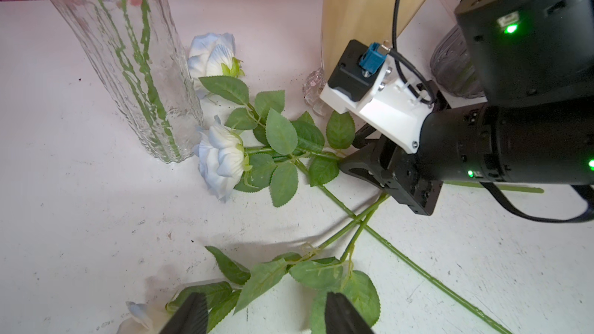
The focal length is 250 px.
**Does the width of the white rose seen at x=221, y=153 exceed 100mm? (Y/N)**
N

